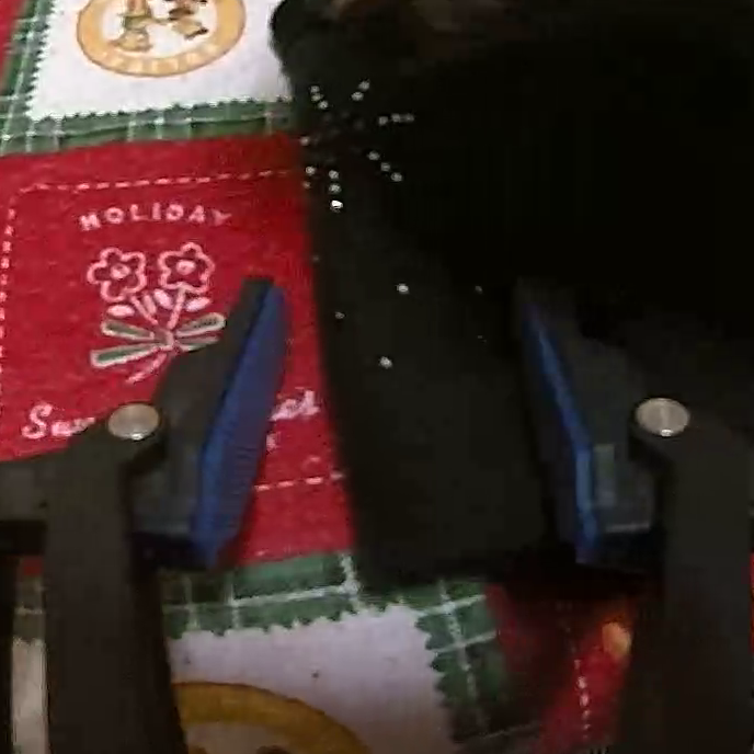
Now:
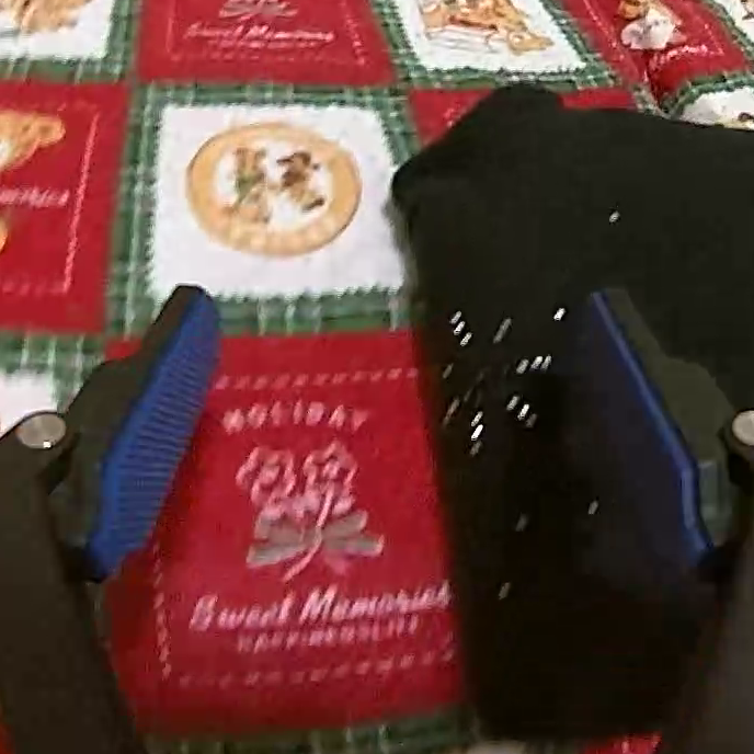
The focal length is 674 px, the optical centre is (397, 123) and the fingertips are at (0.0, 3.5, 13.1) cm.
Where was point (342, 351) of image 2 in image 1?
[209, 154]
